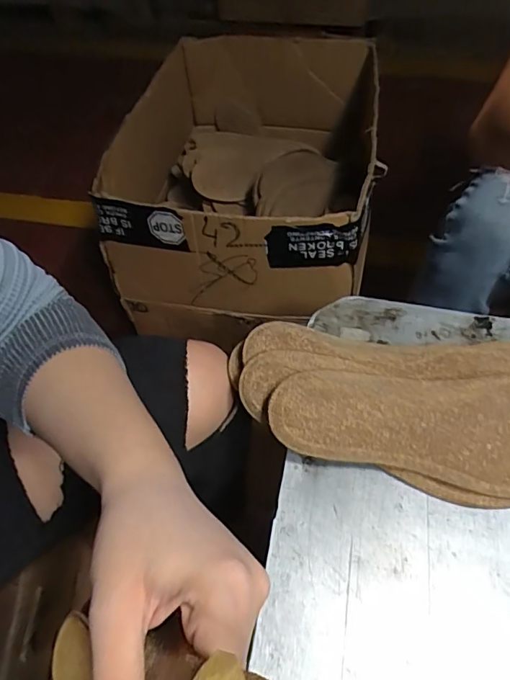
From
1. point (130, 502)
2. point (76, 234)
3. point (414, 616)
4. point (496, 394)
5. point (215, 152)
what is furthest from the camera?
point (76, 234)

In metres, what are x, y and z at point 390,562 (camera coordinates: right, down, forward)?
(0.094, 0.154, 0.334)

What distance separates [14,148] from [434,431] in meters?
1.509

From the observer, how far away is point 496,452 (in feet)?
1.138

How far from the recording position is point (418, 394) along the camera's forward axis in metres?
0.363

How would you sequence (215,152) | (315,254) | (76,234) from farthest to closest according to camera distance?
1. (76,234)
2. (215,152)
3. (315,254)

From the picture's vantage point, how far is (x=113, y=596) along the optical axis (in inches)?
7.55

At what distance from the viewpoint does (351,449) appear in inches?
14.03

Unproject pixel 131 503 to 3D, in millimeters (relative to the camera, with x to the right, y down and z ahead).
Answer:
(-57, 75, 222)

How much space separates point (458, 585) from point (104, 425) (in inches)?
10.20

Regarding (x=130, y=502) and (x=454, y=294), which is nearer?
(x=130, y=502)

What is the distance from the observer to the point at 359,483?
369 millimetres

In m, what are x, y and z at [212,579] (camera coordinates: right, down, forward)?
(-0.016, 0.092, 0.186)

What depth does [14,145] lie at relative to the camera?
56.28 inches

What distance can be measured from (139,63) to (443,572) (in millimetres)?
1482

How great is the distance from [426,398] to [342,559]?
5.10 inches

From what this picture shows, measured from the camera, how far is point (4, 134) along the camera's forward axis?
1.421 m

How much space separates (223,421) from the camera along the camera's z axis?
409mm

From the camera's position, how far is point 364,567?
0.335 m

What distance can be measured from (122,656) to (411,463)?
0.240 meters

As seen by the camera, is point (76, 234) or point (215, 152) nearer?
point (215, 152)

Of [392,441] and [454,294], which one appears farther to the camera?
[454,294]

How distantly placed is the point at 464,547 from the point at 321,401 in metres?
0.143
